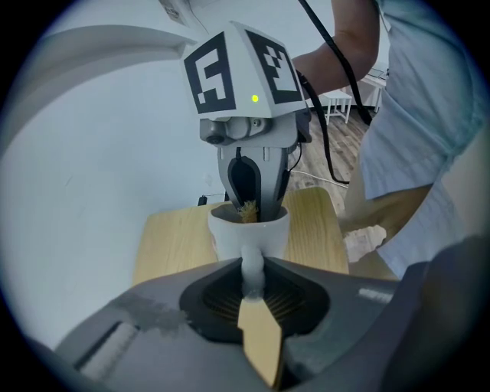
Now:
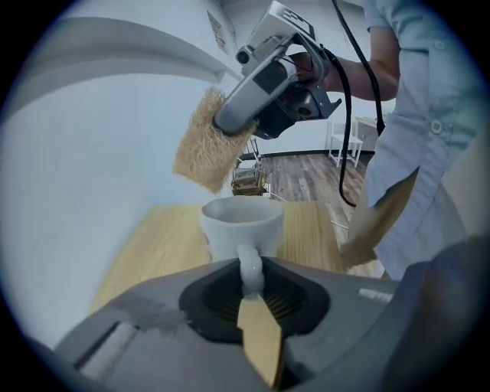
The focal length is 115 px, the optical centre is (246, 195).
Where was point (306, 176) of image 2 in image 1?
hidden
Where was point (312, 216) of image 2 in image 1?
[314, 203]
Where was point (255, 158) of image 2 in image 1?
hidden
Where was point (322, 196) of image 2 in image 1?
[316, 158]
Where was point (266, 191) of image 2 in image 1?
hidden
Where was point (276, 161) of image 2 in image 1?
hidden
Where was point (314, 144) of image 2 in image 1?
hidden
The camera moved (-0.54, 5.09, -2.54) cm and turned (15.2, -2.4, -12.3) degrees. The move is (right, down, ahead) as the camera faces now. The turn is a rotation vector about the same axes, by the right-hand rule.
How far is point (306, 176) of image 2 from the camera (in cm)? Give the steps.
Same point in image 1: hidden, so can't triangulate
Depth by eye ~ 133.9 cm
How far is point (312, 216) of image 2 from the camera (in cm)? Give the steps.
Same point in image 1: (314, 203)
Lens distortion: too large to triangulate
Depth by eye ~ 20.1 cm
